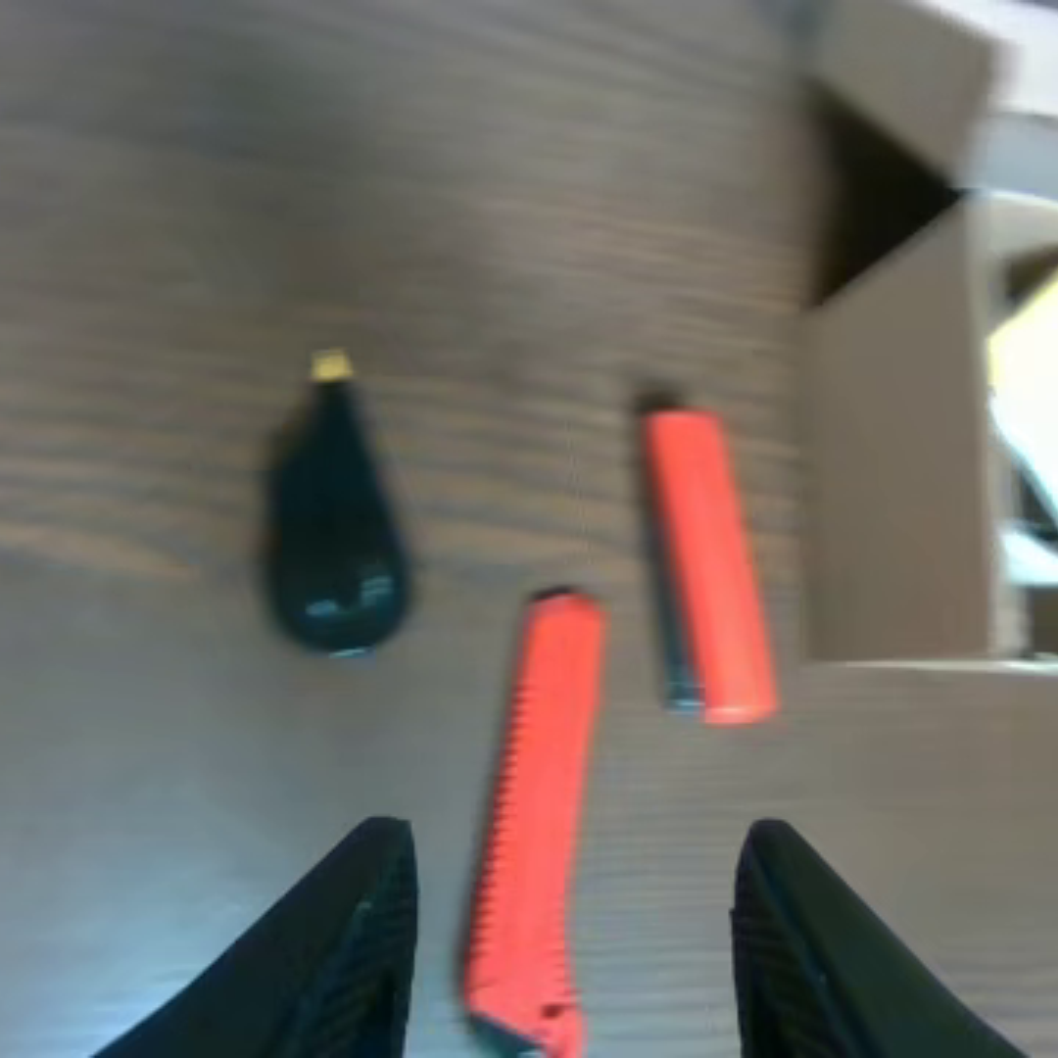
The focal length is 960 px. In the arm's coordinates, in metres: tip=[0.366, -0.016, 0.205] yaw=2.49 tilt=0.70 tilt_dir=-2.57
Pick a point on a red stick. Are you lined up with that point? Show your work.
Red stick: at (539, 809)
Spot straight below the gripper: (374, 766)
Error right in the image ≈ 0.052 m
Error up in the image ≈ -0.013 m
Image right, in the arm's axes = (cos(yaw), sin(yaw)) = (cos(2.49), sin(2.49)) = (-0.795, 0.606)
Image up, in the arm's axes = (-sin(yaw), cos(yaw)) = (-0.606, -0.795)
Move = error right · image right + error up · image up = 0.052 · (-0.795, 0.606) + (-0.013) · (-0.606, -0.795) = (-0.033, 0.042) m
Goal = tip + move = (0.366, -0.016) + (-0.033, 0.042) = (0.333, 0.026) m
Distance to move = √((-0.033)² + 0.042²) = 0.053 m
Lined up (within 0.02 m)? 0.053 ≥ 0.02, so no
